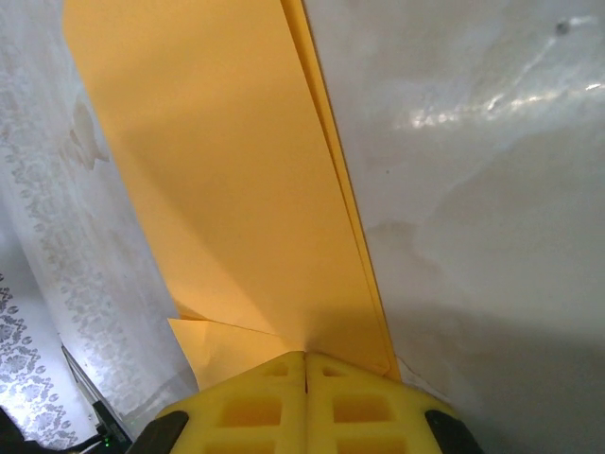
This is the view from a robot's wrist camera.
What is the direct line distance between pixel column 429, row 339 and pixel column 85, row 361? Measure in m.
0.532m
How far away from the viewer does pixel column 429, row 339 sit? Measure in m.
0.064m
Guess how far pixel column 205, row 242 is from the lens. Measure in m.
0.110m
From this vantage point, how far off is pixel column 85, row 361? Measure in m.
0.475m
Depth of pixel column 25, row 419 from the viewer? Measure in m.
0.628m
